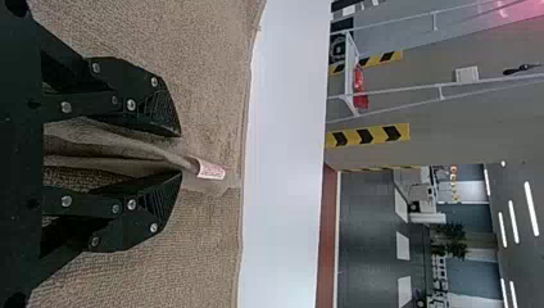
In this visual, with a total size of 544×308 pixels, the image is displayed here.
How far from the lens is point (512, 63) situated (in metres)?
1.676

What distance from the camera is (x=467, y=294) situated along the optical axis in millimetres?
11189

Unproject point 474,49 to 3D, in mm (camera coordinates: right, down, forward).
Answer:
(1308, -684, 1824)

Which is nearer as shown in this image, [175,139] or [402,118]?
[175,139]

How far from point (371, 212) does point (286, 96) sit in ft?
13.751

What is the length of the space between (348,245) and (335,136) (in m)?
1.600

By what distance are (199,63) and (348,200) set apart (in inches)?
127.93

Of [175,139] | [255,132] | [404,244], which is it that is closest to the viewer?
[175,139]

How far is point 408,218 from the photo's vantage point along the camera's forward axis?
773.2 centimetres

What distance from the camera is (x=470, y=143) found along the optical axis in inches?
75.53

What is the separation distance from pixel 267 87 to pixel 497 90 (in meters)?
1.893

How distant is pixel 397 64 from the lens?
2079 millimetres

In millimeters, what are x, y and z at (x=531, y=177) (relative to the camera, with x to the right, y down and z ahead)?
(5681, 554, 6140)

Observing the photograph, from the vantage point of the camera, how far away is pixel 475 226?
459.53 inches

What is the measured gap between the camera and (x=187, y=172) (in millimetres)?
198

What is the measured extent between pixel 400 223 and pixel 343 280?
413.1cm

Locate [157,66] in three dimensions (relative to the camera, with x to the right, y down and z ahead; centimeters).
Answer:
(-8.3, -6.1, 19.4)

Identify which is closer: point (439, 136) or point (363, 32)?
point (439, 136)

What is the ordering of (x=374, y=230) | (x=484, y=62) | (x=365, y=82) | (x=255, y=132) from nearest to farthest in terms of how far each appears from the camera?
1. (x=255, y=132)
2. (x=484, y=62)
3. (x=365, y=82)
4. (x=374, y=230)

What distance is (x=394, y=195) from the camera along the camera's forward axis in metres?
6.032

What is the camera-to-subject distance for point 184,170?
192 millimetres

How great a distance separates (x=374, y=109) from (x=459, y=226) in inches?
503.29

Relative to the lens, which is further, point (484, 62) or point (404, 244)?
point (404, 244)
